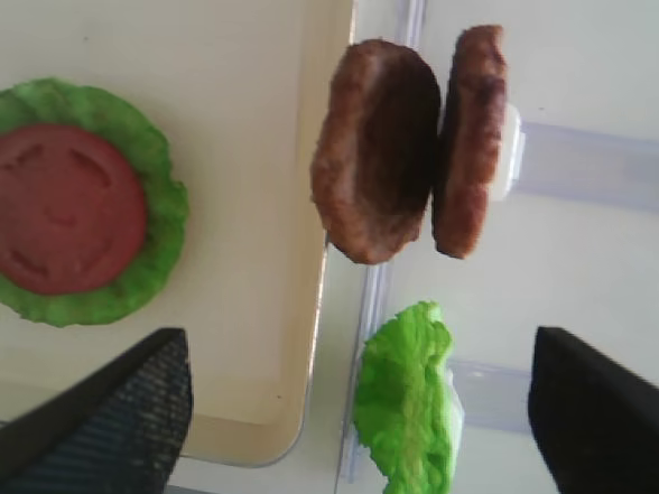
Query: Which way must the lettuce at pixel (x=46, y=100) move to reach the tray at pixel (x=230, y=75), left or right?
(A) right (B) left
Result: A
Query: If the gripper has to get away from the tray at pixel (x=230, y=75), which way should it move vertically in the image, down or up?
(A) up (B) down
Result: B
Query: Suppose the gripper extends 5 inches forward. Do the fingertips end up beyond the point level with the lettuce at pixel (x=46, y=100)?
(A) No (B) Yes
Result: A
